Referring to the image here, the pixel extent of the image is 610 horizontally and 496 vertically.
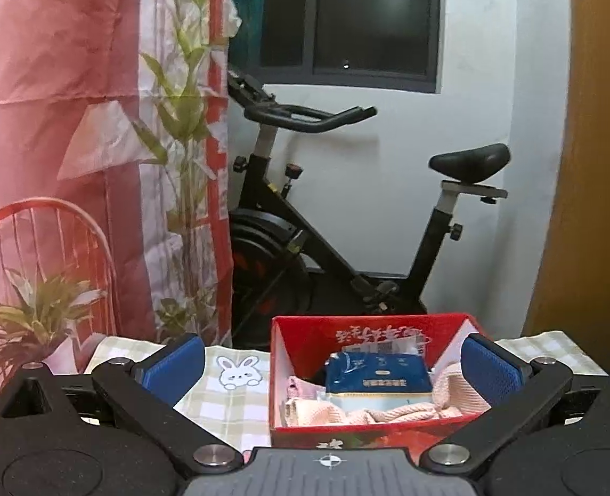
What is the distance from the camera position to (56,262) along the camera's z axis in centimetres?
56.0

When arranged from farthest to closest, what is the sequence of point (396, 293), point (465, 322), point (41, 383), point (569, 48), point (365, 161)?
point (365, 161) → point (396, 293) → point (569, 48) → point (465, 322) → point (41, 383)

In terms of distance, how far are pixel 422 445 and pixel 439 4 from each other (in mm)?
1438

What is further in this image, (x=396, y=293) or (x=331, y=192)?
(x=331, y=192)

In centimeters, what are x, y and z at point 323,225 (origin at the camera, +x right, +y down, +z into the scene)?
(7.1, -8.6, 151.9)

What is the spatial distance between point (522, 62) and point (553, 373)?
53.73 inches

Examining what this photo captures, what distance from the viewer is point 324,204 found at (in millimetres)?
1496

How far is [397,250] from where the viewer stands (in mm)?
1485

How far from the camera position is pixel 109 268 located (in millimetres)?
707

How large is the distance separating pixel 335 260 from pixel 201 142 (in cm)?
56.0

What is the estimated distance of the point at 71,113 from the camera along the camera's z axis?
541mm

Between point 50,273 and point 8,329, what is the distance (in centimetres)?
12.2

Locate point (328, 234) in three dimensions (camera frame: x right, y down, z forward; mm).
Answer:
(89, -52, 1524)

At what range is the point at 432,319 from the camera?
58.7cm

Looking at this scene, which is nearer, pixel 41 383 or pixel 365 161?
pixel 41 383

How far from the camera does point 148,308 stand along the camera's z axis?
85.1 cm

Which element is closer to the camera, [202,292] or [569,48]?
[569,48]

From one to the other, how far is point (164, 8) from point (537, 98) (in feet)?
3.366

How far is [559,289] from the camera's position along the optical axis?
0.791 m

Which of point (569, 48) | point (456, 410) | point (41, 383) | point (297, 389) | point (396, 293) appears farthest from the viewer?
point (396, 293)

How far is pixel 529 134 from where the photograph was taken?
104.8 cm

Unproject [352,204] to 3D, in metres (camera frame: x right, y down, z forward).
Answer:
(0.178, -0.162, 1.472)
